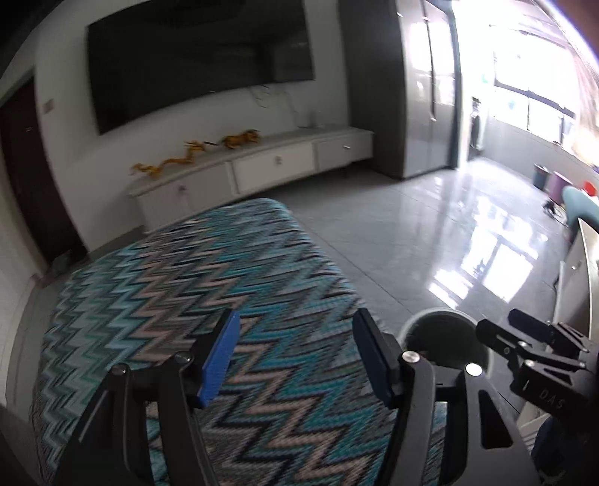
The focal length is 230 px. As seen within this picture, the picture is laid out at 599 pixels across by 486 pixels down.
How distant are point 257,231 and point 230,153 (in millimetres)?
1060

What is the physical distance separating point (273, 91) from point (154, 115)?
85.3 cm

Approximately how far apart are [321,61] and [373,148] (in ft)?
2.868

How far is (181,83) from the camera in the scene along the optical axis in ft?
3.275

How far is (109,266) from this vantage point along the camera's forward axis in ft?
1.223

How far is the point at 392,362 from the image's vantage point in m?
0.070

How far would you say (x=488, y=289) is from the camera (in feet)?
2.476

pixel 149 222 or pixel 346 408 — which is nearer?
pixel 346 408

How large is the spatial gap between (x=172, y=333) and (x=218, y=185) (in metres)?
1.188

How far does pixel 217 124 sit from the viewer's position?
4.287 ft

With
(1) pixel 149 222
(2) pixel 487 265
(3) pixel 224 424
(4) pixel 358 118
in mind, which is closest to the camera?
(3) pixel 224 424

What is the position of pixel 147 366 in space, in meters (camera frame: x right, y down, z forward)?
(-0.181, 0.140, 0.211)

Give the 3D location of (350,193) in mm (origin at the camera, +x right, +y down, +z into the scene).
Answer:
(378, -410, 1540)

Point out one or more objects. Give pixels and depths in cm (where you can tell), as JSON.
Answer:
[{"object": "white TV cabinet", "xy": [269, 164], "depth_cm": 137.9}, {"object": "dark TV", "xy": [197, 60]}, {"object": "cloth", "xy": [195, 284], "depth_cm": 31.7}]

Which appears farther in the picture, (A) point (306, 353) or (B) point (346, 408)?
(A) point (306, 353)

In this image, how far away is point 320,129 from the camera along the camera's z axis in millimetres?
1579

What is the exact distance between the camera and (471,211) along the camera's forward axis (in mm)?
1267

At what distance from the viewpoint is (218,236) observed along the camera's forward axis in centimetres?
40.9
